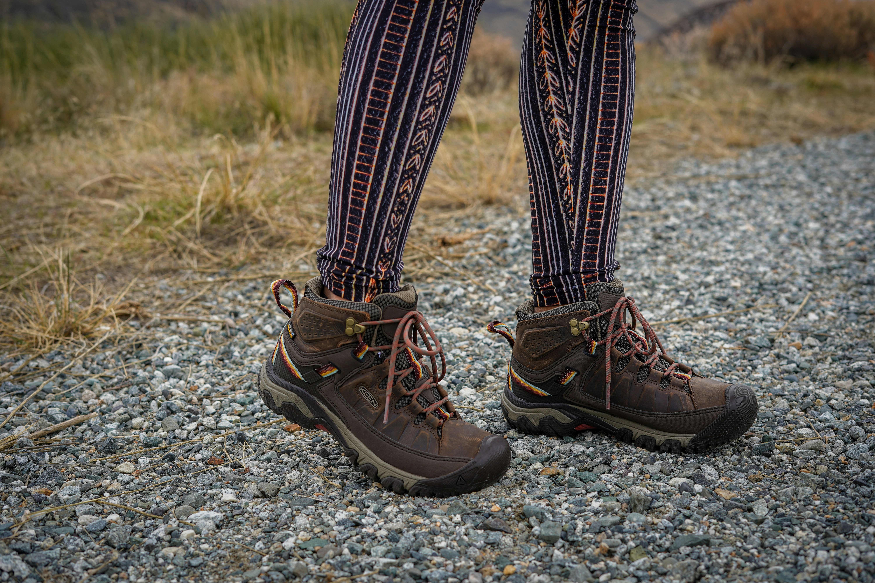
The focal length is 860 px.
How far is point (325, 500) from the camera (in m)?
0.840
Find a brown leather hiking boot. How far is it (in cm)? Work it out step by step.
Pixel: (619, 387)
Endpoints: (488, 327), (751, 424)
Span in pixels = sqrt((751 - 488)**2 + (424 - 327)**2) = 280 px
True span ~ 29.8 cm
Depth = focal length * true span / span in pixels = 860 * 29.8 / 280 = 91.5 cm
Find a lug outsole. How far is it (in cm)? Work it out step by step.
Pixel: (387, 479)
Endpoints: (258, 393), (487, 486)
Span in pixels = sqrt((487 - 258)**2 + (486 - 393)**2) = 247 px
True span ~ 24.2 cm
Depth = focal length * true span / span in pixels = 860 * 24.2 / 247 = 84.3 cm
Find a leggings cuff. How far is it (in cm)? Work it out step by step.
Pixel: (355, 281)
Endpoints: (319, 273), (397, 290)
Span in pixels = sqrt((397 - 319)**2 + (290 - 273)**2) = 80 px
True span ~ 7.8 cm
Depth = focal length * true span / span in pixels = 860 * 7.8 / 80 = 83.8 cm
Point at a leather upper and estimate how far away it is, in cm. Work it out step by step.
Pixel: (367, 391)
Endpoints: (290, 320), (460, 467)
Span in pixels = sqrt((460 - 290)**2 + (467 - 320)**2) = 225 px
True span ~ 22.3 cm
Depth = focal length * true span / span in pixels = 860 * 22.3 / 225 = 85.2 cm
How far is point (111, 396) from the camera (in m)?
1.082
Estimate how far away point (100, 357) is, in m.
1.189
